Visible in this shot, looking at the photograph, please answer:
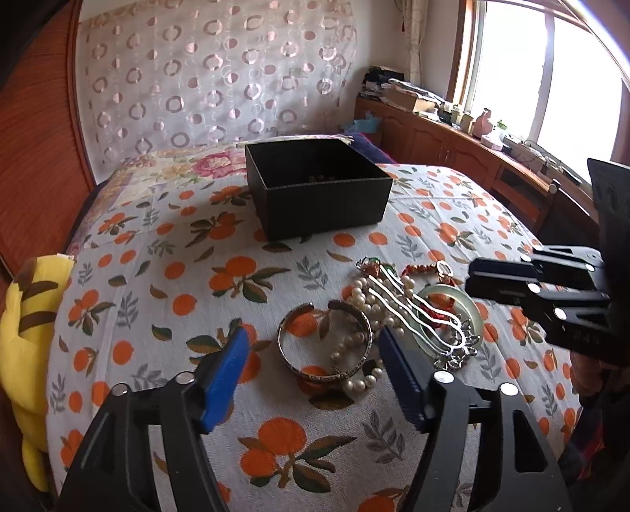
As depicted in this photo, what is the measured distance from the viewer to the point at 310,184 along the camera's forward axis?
19.2 centimetres

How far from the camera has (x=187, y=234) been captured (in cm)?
22.5

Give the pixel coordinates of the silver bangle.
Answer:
[324,347]

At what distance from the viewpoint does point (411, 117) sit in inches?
55.63

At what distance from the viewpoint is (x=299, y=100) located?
171.3 centimetres

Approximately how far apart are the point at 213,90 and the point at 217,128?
0.35m

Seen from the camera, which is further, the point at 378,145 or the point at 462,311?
the point at 378,145

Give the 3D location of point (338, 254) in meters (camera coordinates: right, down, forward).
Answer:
(0.021, -0.013, 0.221)

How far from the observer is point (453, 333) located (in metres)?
0.16

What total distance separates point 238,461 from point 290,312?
4.31 inches

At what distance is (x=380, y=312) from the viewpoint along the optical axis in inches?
6.81

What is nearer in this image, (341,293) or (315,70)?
(341,293)

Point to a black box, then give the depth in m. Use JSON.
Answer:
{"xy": [315, 184], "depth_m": 0.193}

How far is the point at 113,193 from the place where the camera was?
69.5 centimetres

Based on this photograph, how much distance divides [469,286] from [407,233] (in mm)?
127

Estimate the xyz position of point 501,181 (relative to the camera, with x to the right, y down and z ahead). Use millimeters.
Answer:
(1018, -473, 964)

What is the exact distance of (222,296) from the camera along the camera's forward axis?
0.586ft

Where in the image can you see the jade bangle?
(452, 315)

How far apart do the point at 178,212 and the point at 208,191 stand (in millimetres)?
52

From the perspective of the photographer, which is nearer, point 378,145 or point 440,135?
point 440,135
